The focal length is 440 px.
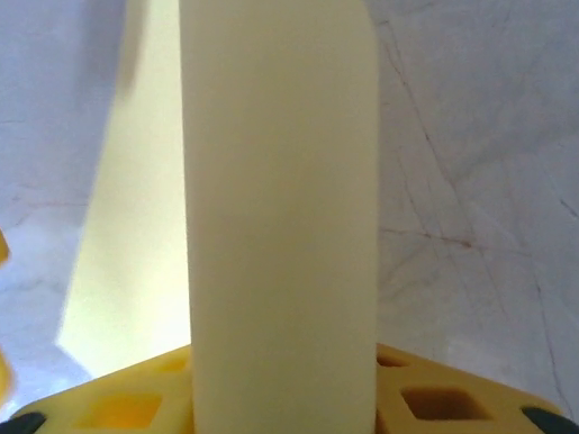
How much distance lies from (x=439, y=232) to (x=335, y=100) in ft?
0.221

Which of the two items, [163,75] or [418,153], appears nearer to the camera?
[418,153]

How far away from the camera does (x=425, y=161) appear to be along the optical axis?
11.1 cm

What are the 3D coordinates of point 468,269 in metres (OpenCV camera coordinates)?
(0.045, 0.013, 0.114)

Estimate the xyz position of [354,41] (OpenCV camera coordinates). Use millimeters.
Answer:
(9, -24, 59)

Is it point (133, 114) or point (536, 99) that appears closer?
point (536, 99)

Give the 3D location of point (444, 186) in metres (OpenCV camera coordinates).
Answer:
(0.038, -0.008, 0.111)

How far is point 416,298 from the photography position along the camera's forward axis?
4.79 inches

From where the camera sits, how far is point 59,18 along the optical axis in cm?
14.3

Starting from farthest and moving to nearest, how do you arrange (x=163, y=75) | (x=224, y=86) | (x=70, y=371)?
(x=70, y=371) > (x=163, y=75) > (x=224, y=86)

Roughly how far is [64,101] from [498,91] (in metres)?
0.139

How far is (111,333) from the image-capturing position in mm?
176

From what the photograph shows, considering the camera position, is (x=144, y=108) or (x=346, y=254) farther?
(x=144, y=108)

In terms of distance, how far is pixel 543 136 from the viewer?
0.099 metres

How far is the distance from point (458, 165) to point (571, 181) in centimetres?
2.4

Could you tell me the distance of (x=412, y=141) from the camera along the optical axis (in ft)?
0.363

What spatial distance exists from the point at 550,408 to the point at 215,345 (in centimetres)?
4.9

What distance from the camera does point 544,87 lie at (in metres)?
0.097

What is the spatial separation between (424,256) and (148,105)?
3.75 inches

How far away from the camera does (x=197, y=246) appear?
62mm

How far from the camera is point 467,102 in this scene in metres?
0.103

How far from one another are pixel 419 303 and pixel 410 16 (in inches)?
2.88

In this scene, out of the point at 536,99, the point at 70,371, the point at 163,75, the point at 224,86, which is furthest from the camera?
the point at 70,371
